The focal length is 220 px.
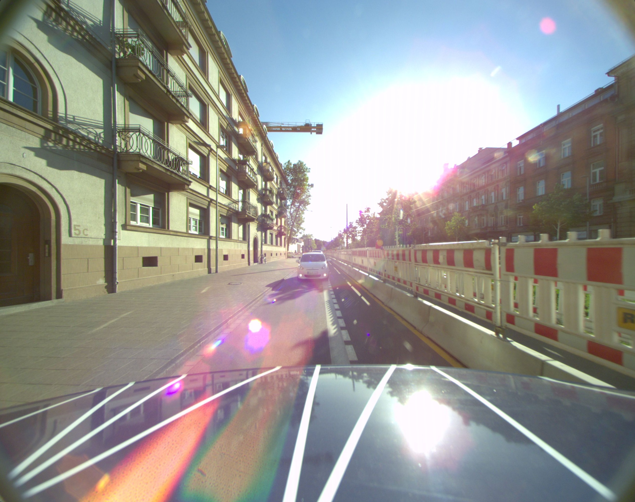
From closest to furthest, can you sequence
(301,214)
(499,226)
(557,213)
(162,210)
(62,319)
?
1. (62,319)
2. (162,210)
3. (557,213)
4. (499,226)
5. (301,214)

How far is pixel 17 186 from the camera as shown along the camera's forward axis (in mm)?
5158

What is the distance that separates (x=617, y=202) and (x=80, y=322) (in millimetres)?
38053

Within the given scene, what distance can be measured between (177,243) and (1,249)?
5.02 metres

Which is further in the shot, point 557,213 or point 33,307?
point 557,213

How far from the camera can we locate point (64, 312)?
222 inches

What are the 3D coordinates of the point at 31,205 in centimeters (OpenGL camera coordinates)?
(-712, 119, -553)

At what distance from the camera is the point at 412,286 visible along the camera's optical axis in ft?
15.2

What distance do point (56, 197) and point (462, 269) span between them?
9538 millimetres

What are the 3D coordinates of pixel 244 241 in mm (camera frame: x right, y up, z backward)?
(-6891, 1141, -20729)

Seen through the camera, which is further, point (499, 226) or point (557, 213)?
point (499, 226)

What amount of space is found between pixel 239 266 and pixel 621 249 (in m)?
35.6

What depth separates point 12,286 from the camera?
5303 mm

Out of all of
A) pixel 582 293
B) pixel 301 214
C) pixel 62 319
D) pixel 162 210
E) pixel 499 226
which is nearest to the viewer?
pixel 582 293

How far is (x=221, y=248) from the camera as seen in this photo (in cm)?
1550

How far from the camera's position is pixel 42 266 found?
5.74m

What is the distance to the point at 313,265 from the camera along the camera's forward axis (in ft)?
38.2

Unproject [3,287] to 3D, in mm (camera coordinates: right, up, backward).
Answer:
(-7284, -786, -5152)

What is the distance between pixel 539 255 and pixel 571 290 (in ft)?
129

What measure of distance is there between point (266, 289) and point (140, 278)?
4807mm

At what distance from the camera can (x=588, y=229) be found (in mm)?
23970

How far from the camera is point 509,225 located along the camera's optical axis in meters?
34.2
